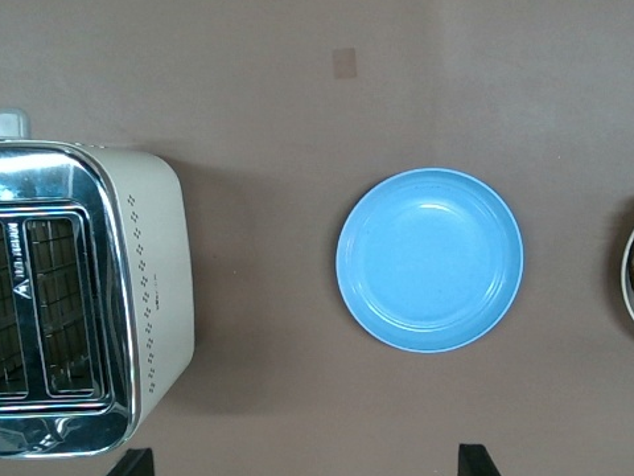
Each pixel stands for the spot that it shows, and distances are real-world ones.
The vector from point (24, 239) to point (297, 353) has a length of 30.1 cm.
Going straight from point (194, 311) to point (206, 403) covers 11.1 cm.
The scene depth at point (206, 403) is 58.9 cm.
